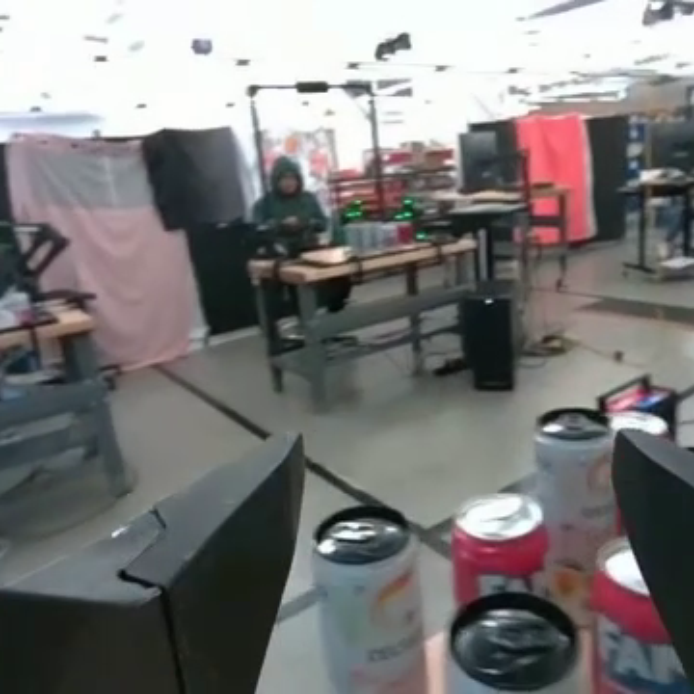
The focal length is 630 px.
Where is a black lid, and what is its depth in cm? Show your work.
Location: (363, 531)
Endpoints: (315, 534), (409, 534)
Apparent size = 409 − 315 = 94 px
True size ≈ 5.1 cm
Distance from the camera = focal length × true size ÷ apparent size = 630 × 5.1 ÷ 94 = 34.2 cm
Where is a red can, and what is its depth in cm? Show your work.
Location: (502, 531)
Endpoints: (451, 552), (547, 545)
Apparent size = √((547 − 451)² + (552 − 545)²) = 96 px
True size ≈ 6.0 cm
Distance from the camera = focal length × true size ÷ apparent size = 630 × 6.0 ÷ 96 = 39.4 cm
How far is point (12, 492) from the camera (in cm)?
303.1
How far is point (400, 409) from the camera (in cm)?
357.2
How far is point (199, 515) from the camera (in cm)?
7.3
